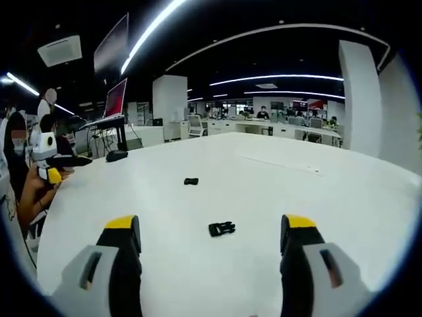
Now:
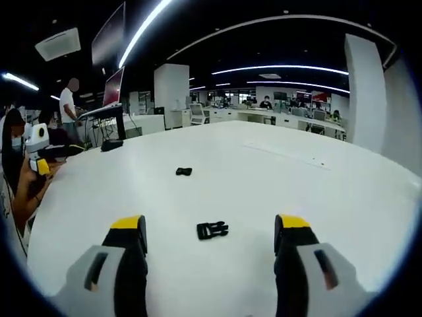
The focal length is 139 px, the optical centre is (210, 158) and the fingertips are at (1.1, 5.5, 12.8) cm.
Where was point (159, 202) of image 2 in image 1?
[171, 208]
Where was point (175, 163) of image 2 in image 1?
[182, 174]
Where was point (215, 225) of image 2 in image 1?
[224, 224]
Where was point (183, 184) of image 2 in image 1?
[191, 192]
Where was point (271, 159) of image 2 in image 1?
[270, 169]
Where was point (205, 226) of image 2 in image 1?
[215, 226]
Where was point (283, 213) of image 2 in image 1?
[289, 213]
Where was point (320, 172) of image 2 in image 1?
[318, 179]
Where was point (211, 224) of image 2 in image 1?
[221, 223]
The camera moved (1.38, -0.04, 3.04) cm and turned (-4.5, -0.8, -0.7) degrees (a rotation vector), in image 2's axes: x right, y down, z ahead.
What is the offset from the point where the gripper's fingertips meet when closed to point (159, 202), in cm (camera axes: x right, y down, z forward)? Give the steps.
Same point in image 1: (171, 208)
Lens distortion: too large to triangulate
Depth by eye ≈ 18.2 cm
Right of the camera ≈ -7.2 cm
Down from the camera ≈ 6.3 cm
Offset = (right, down, depth) − fingertips = (-7.2, 6.3, 18.2) − (1.1, 5.5, 12.8) = (-8.3, 0.8, 5.4) cm
Would the fingertips close on that exact spot? no
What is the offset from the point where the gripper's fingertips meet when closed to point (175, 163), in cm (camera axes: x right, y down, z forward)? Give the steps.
Same point in image 1: (182, 174)
Lens distortion: small
Corrected for the turn = (182, 174) rotated by (4.5, 0.8, 0.7) degrees = (184, 163)
Shift in x = 184 − 175 = 9 px, too small to triangulate
Depth by eye ≈ 30.7 cm
Right of the camera ≈ -8.0 cm
Down from the camera ≈ 1.2 cm
Offset = (right, down, depth) − fingertips = (-8.0, 1.2, 30.7) − (1.1, 5.5, 12.8) = (-9.1, -4.3, 17.9) cm
Would the fingertips close on that exact spot? no
